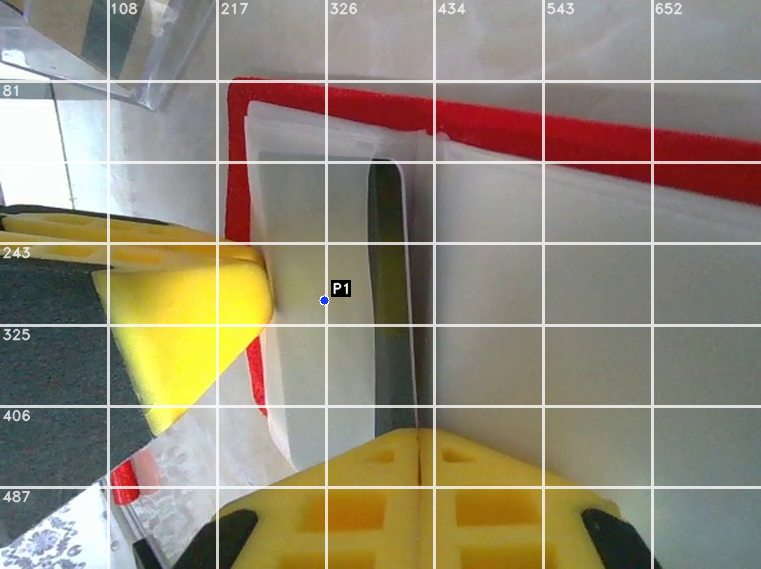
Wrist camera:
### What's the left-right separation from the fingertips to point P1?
0.9 in left

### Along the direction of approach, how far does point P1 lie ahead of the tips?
1.5 in

